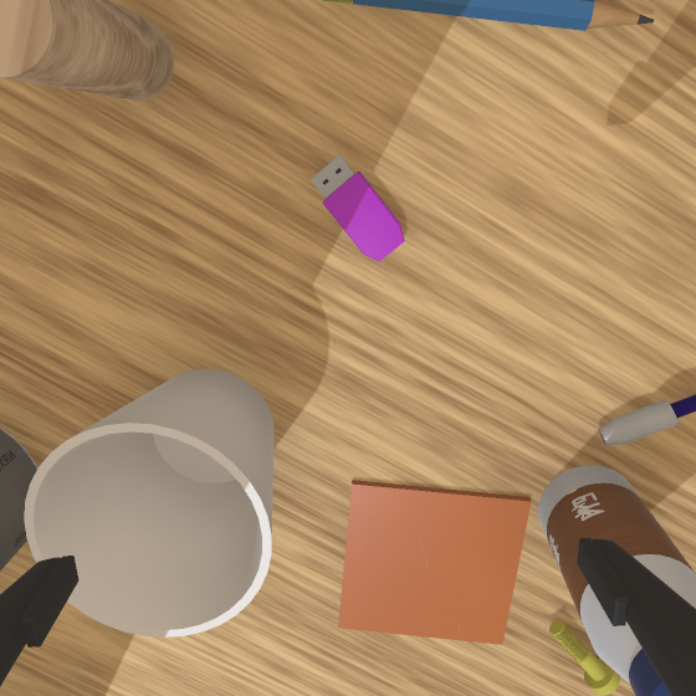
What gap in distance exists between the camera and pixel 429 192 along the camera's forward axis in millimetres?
237

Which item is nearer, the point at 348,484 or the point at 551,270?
the point at 551,270

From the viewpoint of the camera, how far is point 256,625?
1.002 feet

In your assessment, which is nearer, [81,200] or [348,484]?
[81,200]

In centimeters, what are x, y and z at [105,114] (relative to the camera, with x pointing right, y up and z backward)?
(-9.1, 8.7, -23.4)

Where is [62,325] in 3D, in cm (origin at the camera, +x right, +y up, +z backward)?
(-11.9, 1.0, -26.1)

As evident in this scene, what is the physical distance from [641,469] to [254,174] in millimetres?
203

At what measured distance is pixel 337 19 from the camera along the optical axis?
22.0 centimetres

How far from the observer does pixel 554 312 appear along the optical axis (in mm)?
249

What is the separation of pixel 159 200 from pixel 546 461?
193mm

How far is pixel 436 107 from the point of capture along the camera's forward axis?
0.228 metres

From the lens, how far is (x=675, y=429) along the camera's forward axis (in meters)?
0.262

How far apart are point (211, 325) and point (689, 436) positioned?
0.673 feet

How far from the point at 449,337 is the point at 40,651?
26.1 centimetres

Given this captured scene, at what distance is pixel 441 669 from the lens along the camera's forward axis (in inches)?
12.14

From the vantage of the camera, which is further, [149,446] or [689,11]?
[149,446]

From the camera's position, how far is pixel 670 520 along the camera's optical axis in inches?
10.87
